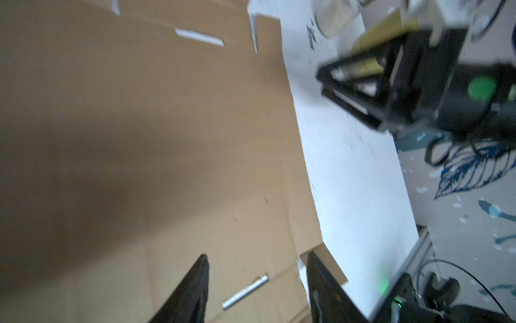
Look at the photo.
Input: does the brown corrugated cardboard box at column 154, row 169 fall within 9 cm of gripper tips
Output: No.
